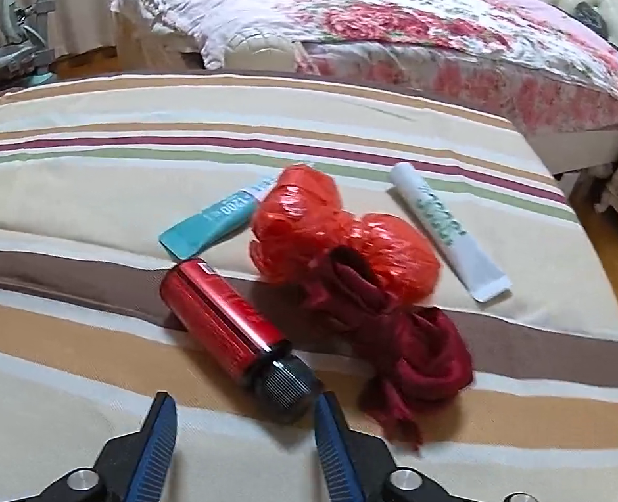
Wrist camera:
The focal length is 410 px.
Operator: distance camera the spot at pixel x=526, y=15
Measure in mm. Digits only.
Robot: 1288
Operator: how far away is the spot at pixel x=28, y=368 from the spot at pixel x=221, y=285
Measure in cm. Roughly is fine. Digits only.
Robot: 9
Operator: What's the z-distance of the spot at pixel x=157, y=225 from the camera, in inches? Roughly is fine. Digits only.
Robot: 8
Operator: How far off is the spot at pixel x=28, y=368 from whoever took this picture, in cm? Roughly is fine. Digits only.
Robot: 13
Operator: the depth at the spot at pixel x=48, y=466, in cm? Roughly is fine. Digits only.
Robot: 10
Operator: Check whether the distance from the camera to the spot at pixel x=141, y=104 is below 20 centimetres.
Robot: No
